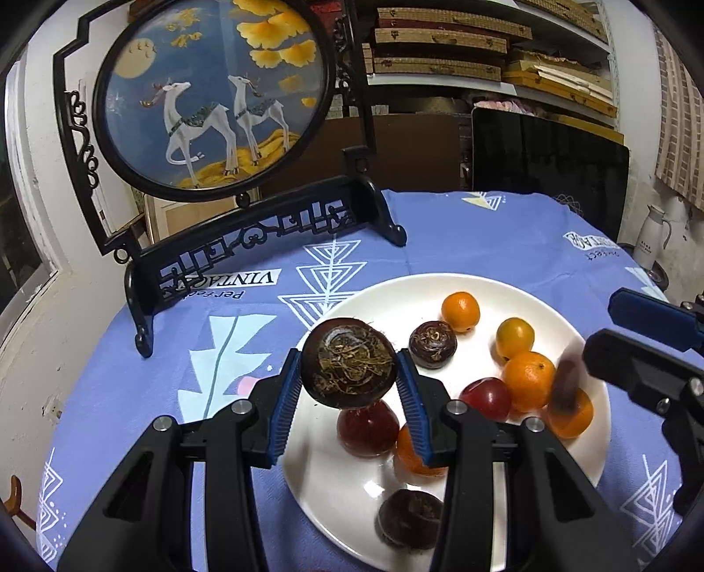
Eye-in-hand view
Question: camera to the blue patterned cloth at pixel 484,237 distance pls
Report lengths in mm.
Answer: 369 millimetres

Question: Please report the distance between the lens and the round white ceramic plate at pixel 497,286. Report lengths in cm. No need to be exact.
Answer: 24 centimetres

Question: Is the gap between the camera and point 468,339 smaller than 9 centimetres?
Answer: no

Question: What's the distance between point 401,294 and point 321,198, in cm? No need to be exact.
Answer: 19 centimetres

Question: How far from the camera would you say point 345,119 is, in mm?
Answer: 903 millimetres

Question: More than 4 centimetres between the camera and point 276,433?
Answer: yes

